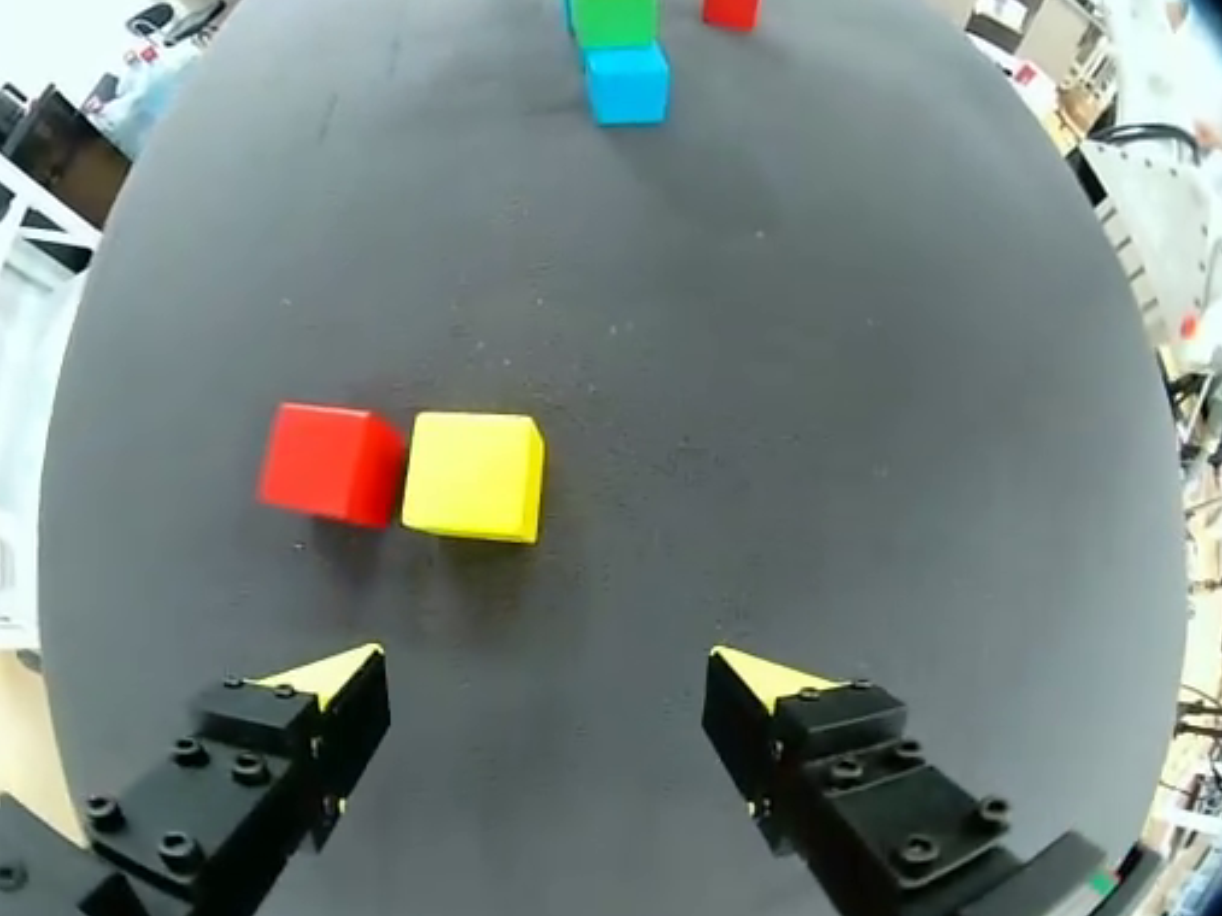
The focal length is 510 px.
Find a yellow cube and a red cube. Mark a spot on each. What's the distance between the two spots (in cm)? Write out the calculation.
Yellow cube: at (476, 466), depth ≈ 12.6 cm
Red cube: at (336, 456), depth ≈ 13.3 cm
Difference across the image ≈ 4.1 cm
Depth difference = 13.3 − 12.6 = 0.7 cm
Straight-line distance = √(difference across the image² + depth difference²) = √(4.1² + 0.7²) = 4.2 cm
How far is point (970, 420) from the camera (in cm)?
14.0
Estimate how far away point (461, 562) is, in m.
0.152
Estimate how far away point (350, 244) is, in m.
0.181
